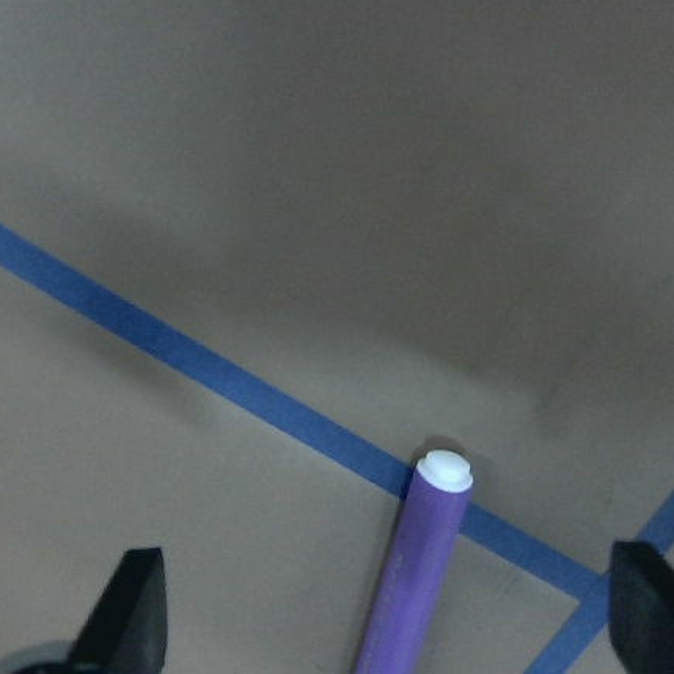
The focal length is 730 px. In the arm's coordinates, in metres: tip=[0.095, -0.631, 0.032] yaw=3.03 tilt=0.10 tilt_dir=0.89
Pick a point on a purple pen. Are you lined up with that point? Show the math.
Purple pen: at (439, 494)
Going straight down, the gripper lands at: (380, 474)
Error right in the picture ≈ 0.015 m
Error up in the picture ≈ 0.001 m
Picture right, in the arm's axes = (cos(yaw), sin(yaw)) = (cos(3.03), sin(3.03)) = (-0.994, 0.111)
Picture up, in the arm's axes = (-sin(yaw), cos(yaw)) = (-0.111, -0.994)
Move = error right × picture right + error up × picture up = 0.015 × (-0.994, 0.111) + 0.001 × (-0.111, -0.994) = (-0.015, 0.001) m
Target = tip + move = (0.095, -0.631) + (-0.015, 0.001) = (0.080, -0.630) m
Distance to move = √((-0.015)² + 0.001²) = 0.015 m
Lined up (within 0.02 m)? 0.015 < 0.02, so yes
